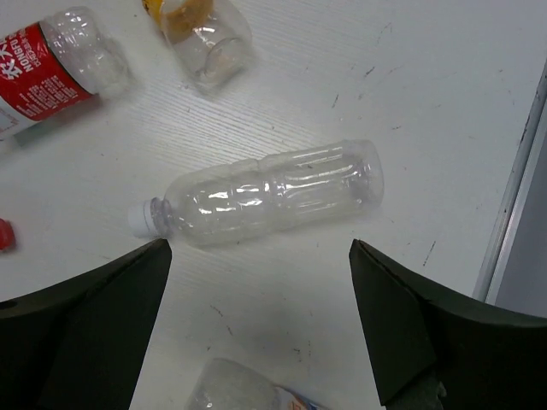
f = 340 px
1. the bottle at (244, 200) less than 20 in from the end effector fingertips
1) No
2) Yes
2
